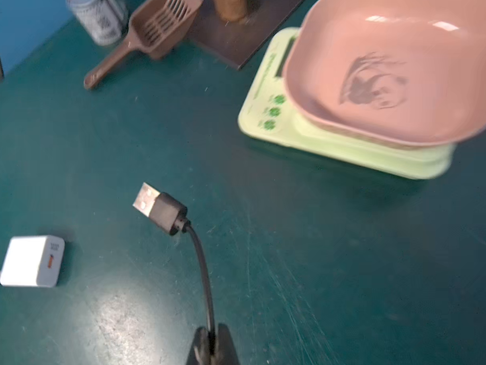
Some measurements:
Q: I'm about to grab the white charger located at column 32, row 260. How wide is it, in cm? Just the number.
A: 6.5
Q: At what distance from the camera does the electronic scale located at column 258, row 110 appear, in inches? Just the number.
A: 11.5
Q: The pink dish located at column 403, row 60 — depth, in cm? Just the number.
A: 23.9
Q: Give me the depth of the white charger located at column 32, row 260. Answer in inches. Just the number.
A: 11.5
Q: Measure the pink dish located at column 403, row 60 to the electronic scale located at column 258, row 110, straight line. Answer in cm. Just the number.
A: 13.3
